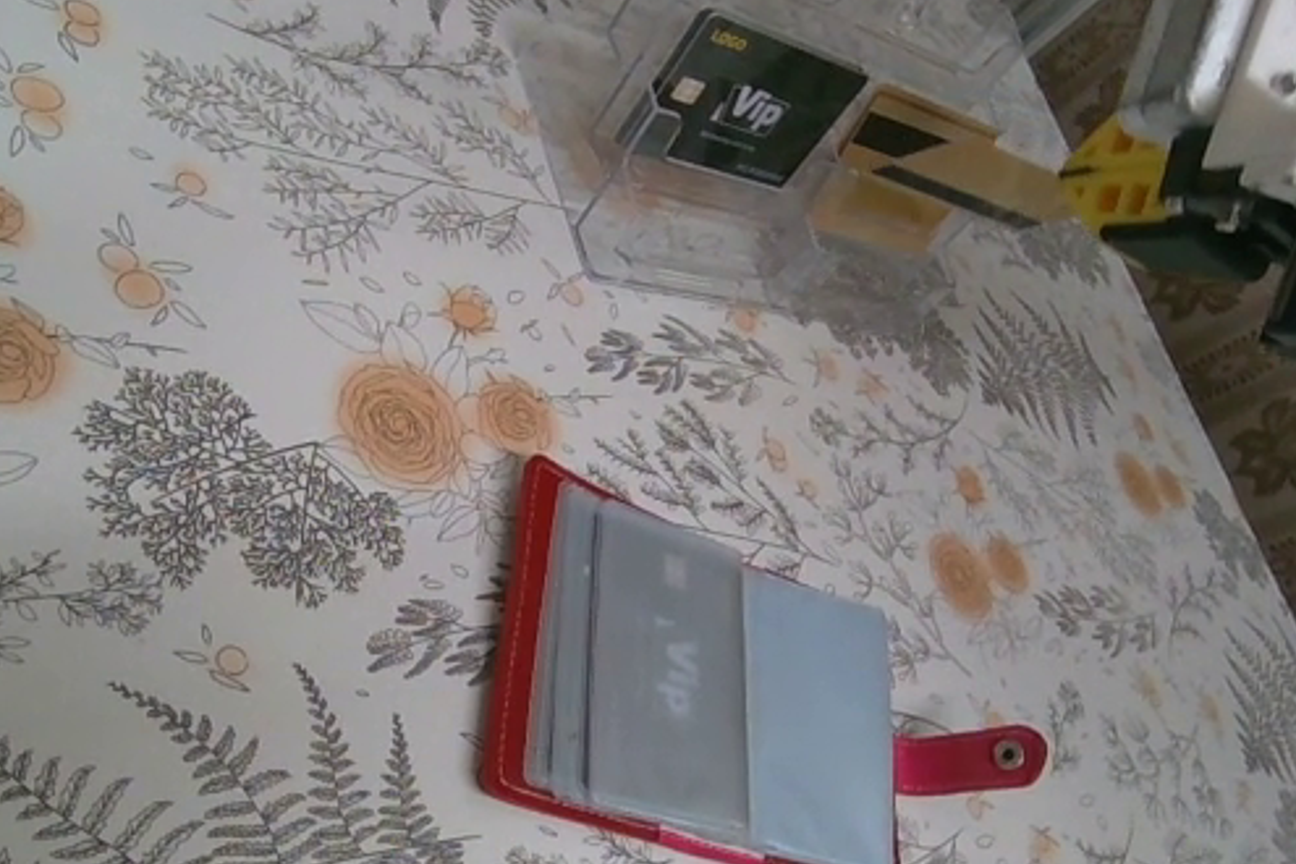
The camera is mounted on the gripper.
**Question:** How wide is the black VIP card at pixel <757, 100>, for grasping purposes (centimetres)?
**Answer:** 4.9 centimetres

